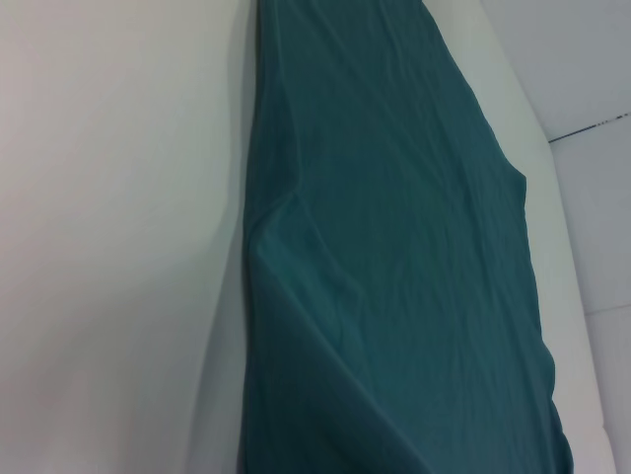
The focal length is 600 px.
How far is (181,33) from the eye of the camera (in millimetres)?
269

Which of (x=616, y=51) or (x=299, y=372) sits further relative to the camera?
(x=616, y=51)

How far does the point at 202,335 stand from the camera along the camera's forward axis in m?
0.226

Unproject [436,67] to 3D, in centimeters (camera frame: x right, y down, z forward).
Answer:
(13.1, -17.9, 62.1)

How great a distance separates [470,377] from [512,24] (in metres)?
0.735

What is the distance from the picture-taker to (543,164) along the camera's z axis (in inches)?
42.17

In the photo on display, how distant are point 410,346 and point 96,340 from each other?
23.6 centimetres

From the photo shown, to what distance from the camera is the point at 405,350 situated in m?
0.371

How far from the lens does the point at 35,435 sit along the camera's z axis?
16.1 centimetres

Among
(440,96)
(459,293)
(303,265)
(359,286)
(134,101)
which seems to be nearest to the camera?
(134,101)

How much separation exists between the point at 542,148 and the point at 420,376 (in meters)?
0.856

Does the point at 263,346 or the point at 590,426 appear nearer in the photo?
the point at 263,346

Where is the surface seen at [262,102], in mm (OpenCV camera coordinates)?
(-23, -70, 301)

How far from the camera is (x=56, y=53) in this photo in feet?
0.672

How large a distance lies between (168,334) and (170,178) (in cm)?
6.2

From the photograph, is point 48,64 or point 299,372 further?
point 299,372

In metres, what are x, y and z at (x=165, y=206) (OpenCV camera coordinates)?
(-0.055, -0.013, 0.228)

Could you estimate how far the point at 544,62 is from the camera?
1053 millimetres

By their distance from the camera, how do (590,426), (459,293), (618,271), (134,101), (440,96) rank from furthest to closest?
(618,271) > (590,426) > (440,96) > (459,293) > (134,101)

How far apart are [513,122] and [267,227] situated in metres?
0.761

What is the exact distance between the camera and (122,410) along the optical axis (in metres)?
0.187

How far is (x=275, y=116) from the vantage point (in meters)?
0.301

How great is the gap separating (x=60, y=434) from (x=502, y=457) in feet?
1.260
